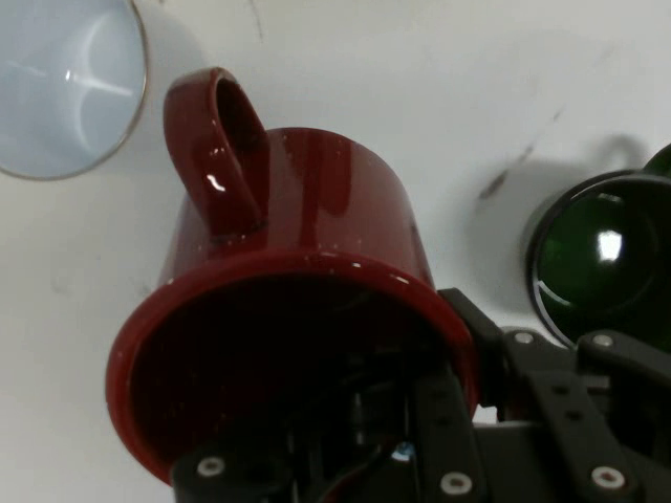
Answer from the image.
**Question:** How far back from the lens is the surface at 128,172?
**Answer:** about 0.397 meters

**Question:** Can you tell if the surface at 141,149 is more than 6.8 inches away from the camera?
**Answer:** yes

